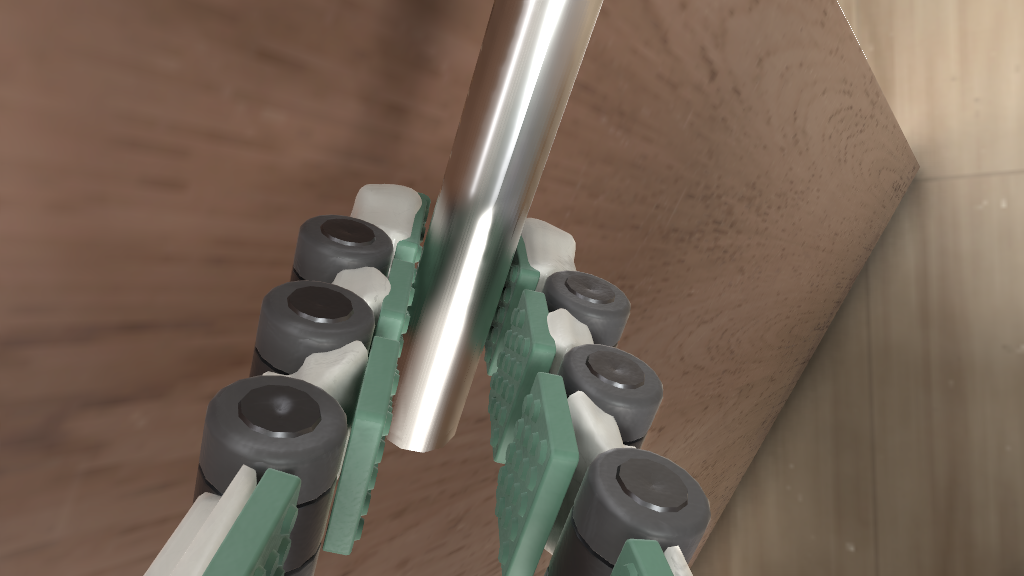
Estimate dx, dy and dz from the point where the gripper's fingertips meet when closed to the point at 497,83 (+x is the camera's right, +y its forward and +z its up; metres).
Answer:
(0.008, -0.024, 0.032)

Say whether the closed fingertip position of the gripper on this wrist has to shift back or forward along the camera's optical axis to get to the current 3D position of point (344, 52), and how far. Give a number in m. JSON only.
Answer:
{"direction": "forward", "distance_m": 0.031}

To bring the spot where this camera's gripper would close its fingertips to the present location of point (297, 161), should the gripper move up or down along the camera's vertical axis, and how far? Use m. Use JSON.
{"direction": "up", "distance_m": 0.030}

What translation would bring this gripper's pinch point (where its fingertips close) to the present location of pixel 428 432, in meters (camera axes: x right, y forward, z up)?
(-0.006, 0.013, -0.025)

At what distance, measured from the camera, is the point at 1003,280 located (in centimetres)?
97.6

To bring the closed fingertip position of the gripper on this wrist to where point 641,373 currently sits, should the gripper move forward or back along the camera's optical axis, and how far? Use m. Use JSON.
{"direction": "back", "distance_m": 0.031}

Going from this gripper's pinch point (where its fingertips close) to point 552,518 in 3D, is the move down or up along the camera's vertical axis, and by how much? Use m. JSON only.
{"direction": "down", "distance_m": 0.026}

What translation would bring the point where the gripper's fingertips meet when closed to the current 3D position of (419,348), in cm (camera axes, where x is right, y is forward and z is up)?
(-0.6, 0.2, -0.9)

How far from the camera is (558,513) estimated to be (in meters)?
0.11

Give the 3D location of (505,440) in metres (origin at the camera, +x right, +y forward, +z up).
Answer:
(-0.001, 0.128, -0.023)

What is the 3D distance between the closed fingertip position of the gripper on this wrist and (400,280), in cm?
2.4

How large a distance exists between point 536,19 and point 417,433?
8.1 centimetres

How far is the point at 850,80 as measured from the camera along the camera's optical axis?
53.8cm

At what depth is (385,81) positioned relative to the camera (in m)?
0.19

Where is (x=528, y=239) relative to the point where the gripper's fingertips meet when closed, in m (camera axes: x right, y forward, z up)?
(0.013, 0.003, 0.011)

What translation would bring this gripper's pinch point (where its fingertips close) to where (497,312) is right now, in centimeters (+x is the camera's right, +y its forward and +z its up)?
(0.7, 0.3, -0.2)

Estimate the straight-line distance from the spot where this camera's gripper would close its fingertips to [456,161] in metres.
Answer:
0.03

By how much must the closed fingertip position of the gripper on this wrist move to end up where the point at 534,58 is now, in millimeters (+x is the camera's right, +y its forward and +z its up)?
(13, -26, 36)
